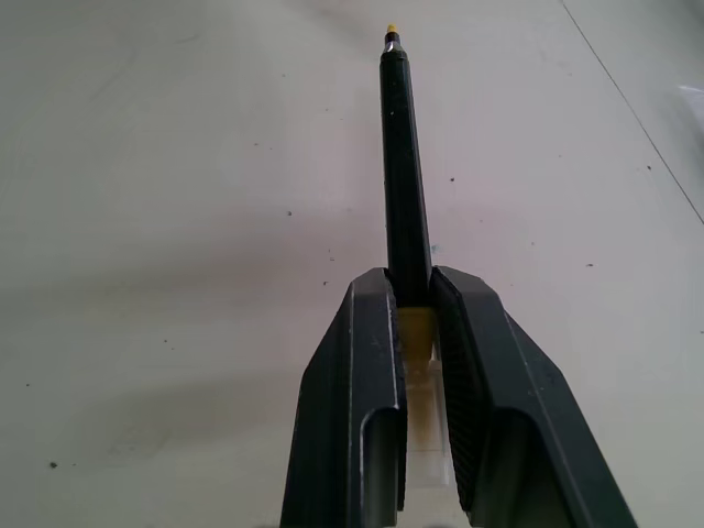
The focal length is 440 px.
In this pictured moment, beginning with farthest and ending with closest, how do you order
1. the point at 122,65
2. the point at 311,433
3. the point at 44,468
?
1. the point at 122,65
2. the point at 44,468
3. the point at 311,433

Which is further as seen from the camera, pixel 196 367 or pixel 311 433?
pixel 196 367

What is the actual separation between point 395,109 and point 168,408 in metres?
0.101

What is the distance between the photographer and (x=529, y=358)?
0.065 metres

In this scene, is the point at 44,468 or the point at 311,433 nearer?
the point at 311,433

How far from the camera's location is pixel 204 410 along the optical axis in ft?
0.397

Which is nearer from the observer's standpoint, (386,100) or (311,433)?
(311,433)

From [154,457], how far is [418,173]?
3.92 inches

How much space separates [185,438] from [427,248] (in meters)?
0.082

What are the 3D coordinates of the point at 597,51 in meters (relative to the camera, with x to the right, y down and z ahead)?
(0.178, -0.151, 0.304)

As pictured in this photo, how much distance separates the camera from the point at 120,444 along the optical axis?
0.112 metres

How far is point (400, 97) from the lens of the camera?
111 mm

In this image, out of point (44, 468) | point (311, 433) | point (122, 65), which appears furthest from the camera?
point (122, 65)

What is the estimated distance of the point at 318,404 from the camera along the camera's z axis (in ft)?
0.202

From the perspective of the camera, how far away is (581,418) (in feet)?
0.197

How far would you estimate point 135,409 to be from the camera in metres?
0.117

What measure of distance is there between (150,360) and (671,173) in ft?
1.014

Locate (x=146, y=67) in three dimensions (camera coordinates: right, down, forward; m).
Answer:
(-0.080, -0.079, 0.173)

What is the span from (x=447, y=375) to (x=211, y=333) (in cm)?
8.0

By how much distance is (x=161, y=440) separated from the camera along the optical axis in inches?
4.54

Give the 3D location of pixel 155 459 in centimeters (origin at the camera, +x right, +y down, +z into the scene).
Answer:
(-5.0, 5.1, 11.3)

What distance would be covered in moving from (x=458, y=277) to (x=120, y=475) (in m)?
0.097

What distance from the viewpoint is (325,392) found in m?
0.063
